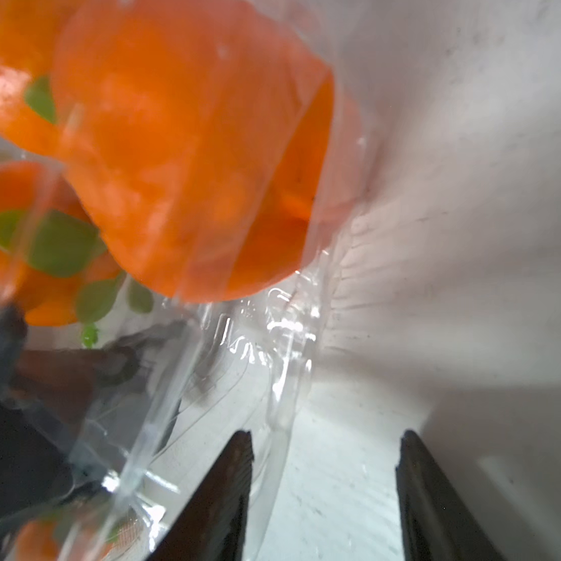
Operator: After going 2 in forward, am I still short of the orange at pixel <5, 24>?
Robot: No.
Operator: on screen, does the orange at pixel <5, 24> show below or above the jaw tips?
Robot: Above.
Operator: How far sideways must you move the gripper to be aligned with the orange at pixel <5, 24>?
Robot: Left 3.3 in.
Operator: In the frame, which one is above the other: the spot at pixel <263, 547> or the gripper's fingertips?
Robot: The gripper's fingertips.
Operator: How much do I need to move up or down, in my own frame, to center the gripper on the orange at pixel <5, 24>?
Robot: Up 3.9 in.
